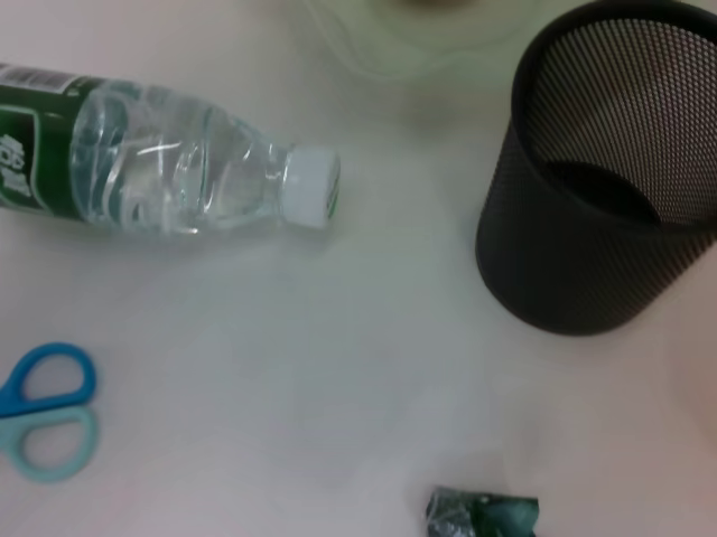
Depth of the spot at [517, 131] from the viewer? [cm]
Around 21 cm
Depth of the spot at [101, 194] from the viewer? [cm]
Around 26 cm
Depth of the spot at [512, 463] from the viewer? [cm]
Around 26 cm
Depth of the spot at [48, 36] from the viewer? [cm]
Around 35 cm
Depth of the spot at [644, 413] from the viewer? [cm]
Around 27 cm
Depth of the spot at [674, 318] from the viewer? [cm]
Around 28 cm
